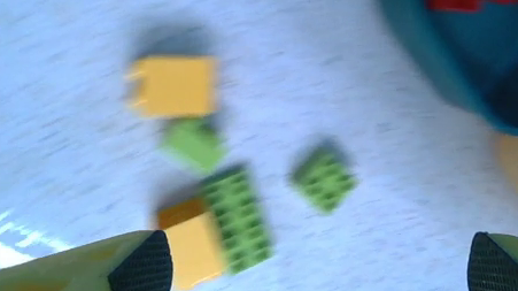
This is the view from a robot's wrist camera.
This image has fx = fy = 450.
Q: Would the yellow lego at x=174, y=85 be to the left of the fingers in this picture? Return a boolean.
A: True
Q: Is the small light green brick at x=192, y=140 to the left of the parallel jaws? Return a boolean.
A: True
